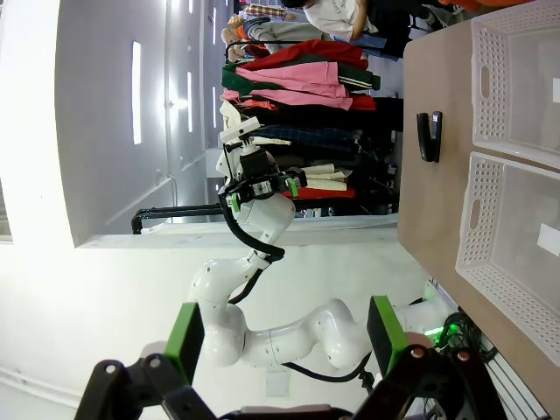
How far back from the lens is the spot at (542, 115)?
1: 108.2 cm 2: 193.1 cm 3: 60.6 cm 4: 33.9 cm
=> 4
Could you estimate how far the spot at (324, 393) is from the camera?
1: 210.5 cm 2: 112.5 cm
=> 1
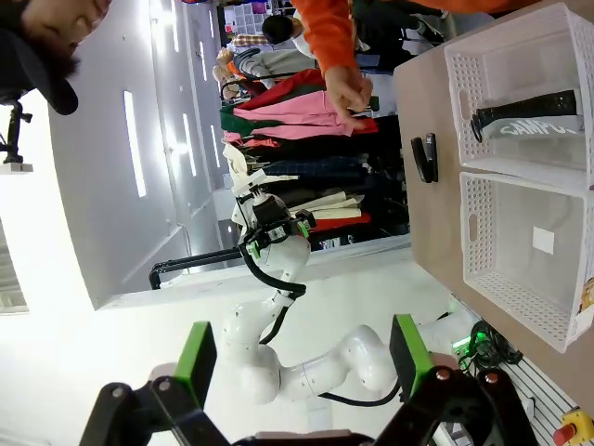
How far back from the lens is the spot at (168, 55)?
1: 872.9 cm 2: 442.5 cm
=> 2
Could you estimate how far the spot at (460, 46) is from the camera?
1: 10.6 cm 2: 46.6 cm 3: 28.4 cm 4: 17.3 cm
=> 2
